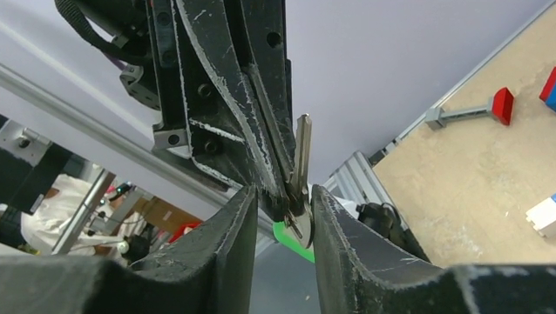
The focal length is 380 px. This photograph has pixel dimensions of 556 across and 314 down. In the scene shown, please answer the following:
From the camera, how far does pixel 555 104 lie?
57.1 cm

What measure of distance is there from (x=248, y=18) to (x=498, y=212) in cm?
57.4

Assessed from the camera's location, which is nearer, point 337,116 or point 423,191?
point 423,191

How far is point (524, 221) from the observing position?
0.556 m

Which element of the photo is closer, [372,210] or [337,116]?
[372,210]

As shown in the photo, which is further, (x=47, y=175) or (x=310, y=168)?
(x=47, y=175)

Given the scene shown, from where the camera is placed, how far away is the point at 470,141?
699 millimetres

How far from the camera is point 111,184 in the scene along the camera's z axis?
1.200m

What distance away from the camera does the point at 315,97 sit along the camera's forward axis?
847mm

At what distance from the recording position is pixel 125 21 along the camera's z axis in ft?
0.807

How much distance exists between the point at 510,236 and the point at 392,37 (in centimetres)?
43.8

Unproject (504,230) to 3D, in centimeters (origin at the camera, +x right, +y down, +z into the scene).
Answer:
(34.6, 11.3, 57.1)

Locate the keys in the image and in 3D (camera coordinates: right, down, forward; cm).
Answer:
(302, 149), at (1.0, -0.3, 14.9)

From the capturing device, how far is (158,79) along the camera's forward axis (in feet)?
0.650

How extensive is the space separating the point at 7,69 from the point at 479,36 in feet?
2.995

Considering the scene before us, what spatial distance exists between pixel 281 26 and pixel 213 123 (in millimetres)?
58

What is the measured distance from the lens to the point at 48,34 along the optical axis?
760 mm

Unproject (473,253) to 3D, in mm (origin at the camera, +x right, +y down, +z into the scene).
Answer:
(307, 152, 589)
